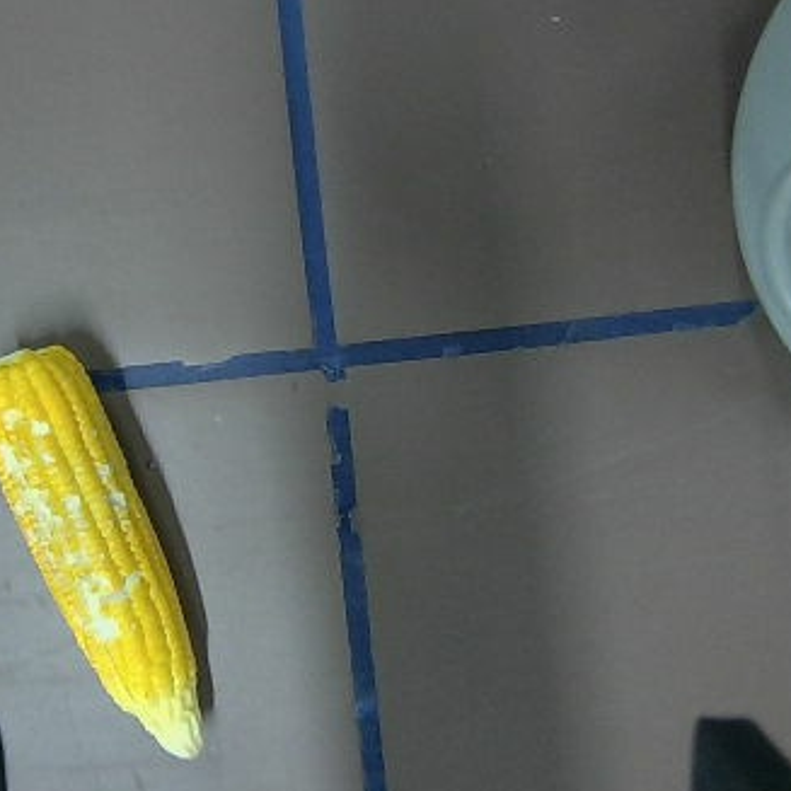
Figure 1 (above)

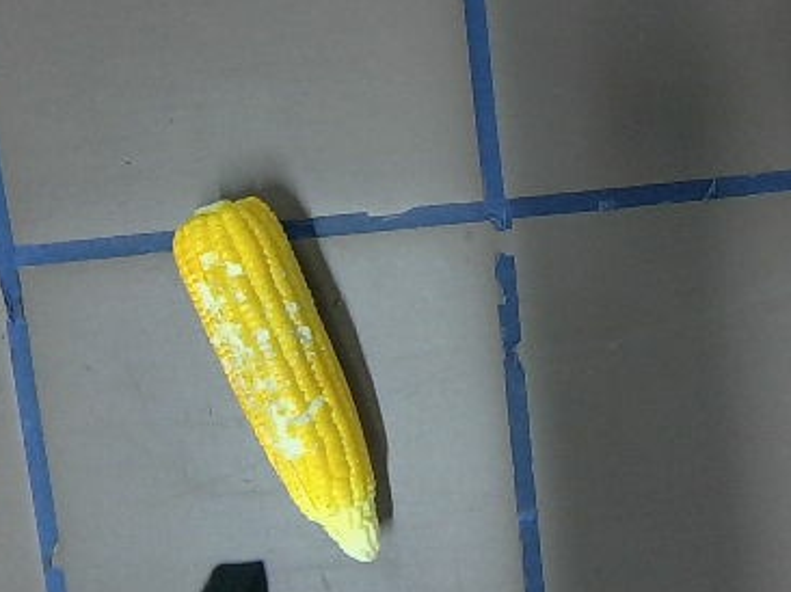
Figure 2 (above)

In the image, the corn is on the left.
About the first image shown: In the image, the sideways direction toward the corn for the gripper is left.
